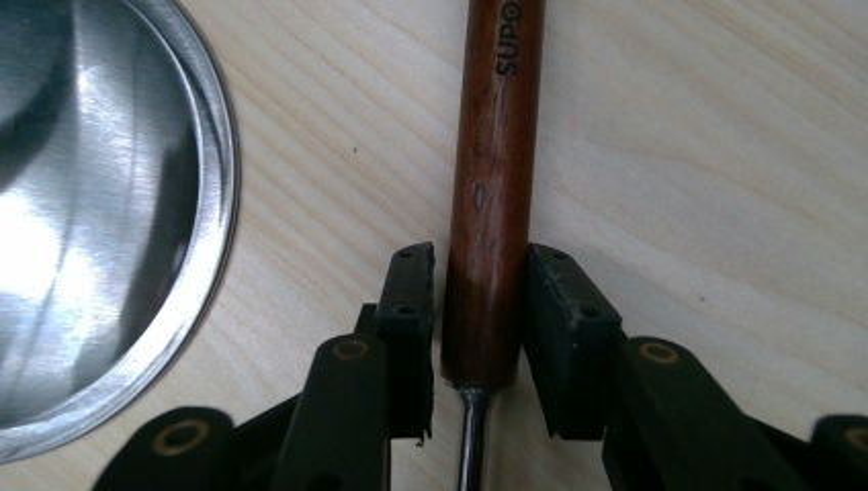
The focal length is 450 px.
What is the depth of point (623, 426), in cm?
6.2
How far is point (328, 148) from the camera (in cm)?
12.2
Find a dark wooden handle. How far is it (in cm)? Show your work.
Position in the image: (504, 23)
Opposite edges: (455, 190), (529, 195)
Apparent size = √((529 - 455)² + (195 - 190)²) = 74 px
Actual size ≈ 1.4 cm
Depth = focal length × actual size / apparent size = 450 × 1.4 / 74 = 8.5 cm
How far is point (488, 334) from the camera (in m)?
0.083
